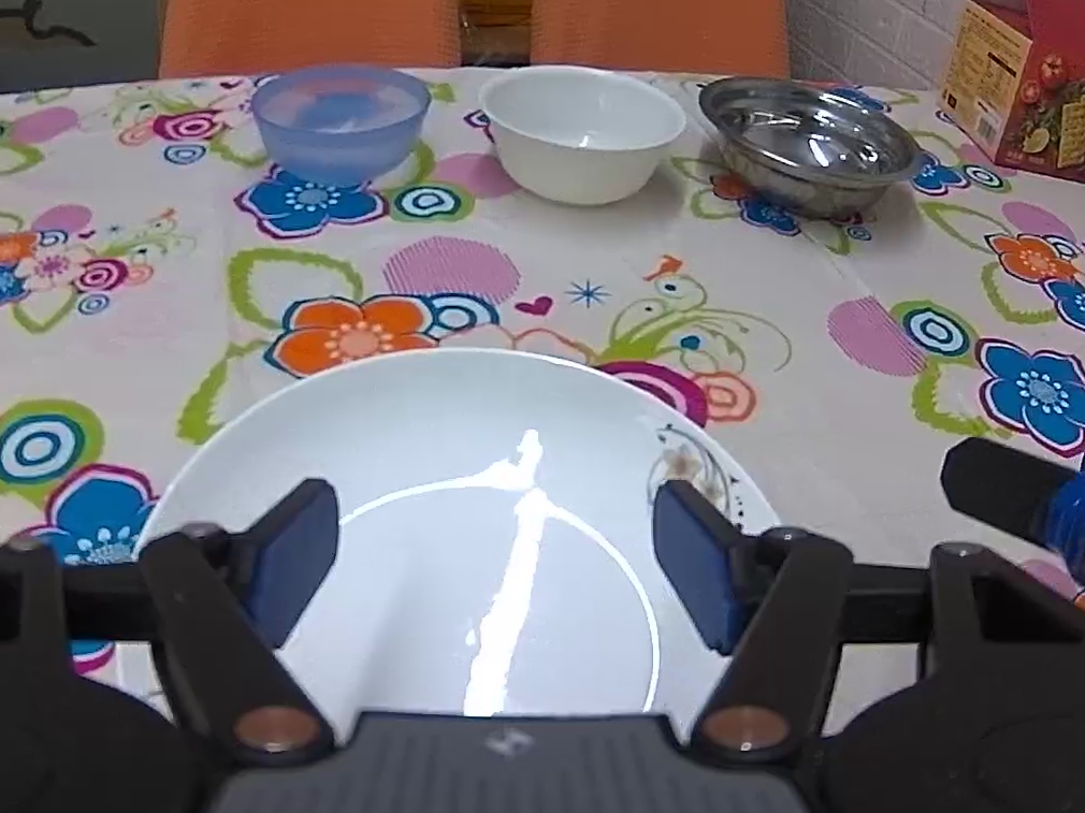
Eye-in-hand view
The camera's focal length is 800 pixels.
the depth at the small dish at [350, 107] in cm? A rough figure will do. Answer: 47 centimetres
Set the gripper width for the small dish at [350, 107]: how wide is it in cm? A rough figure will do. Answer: 9 centimetres
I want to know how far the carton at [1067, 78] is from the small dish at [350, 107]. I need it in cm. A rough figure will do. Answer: 54 centimetres
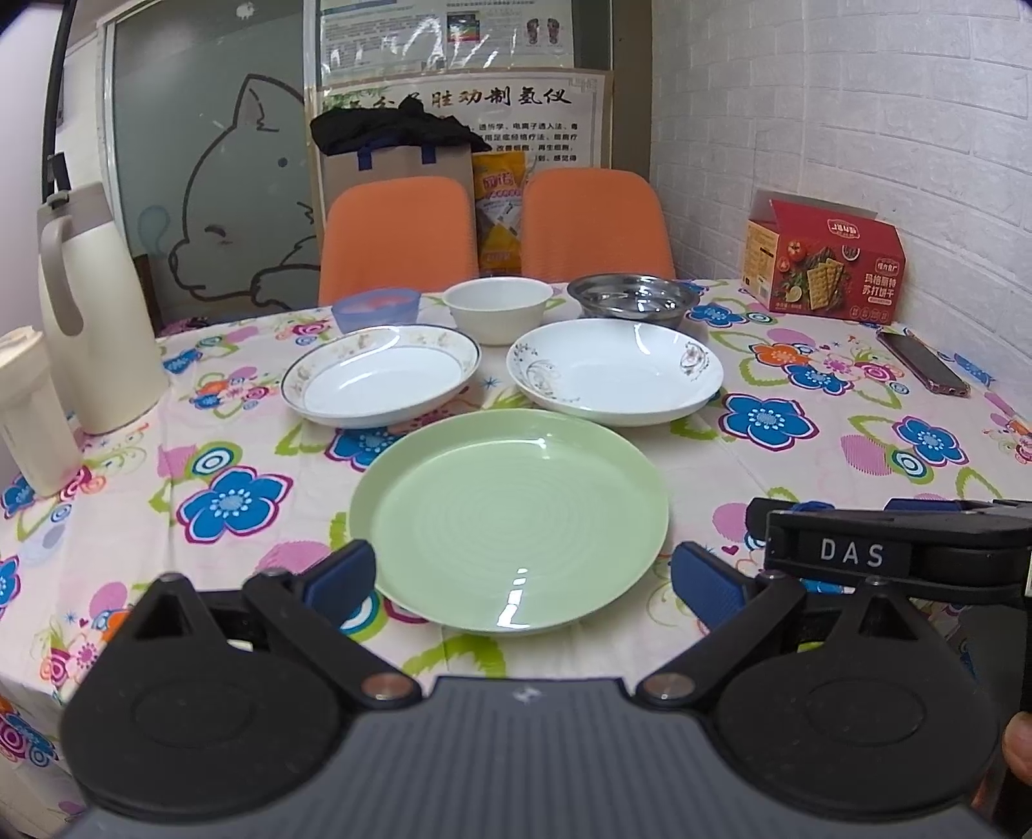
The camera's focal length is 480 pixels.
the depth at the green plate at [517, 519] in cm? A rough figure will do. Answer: 28 centimetres
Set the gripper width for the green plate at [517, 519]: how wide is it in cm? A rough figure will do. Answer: 18 centimetres
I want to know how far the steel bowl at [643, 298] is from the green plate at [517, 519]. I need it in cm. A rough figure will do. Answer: 35 centimetres
